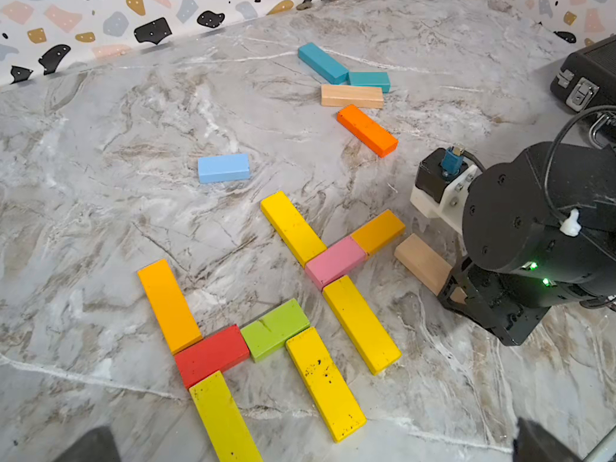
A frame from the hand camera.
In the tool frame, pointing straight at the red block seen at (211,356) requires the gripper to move down.
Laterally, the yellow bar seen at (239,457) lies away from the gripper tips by 5.8 centimeters to the left.
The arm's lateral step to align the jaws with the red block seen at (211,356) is 9.0 centimeters to the left.
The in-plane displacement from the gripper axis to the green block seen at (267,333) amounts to 4.2 centimeters to the left and 16.7 centimeters down.
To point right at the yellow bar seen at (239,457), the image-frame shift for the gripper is down.
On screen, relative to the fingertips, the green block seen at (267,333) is higher.
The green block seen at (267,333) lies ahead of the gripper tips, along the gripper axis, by 22.1 centimeters.
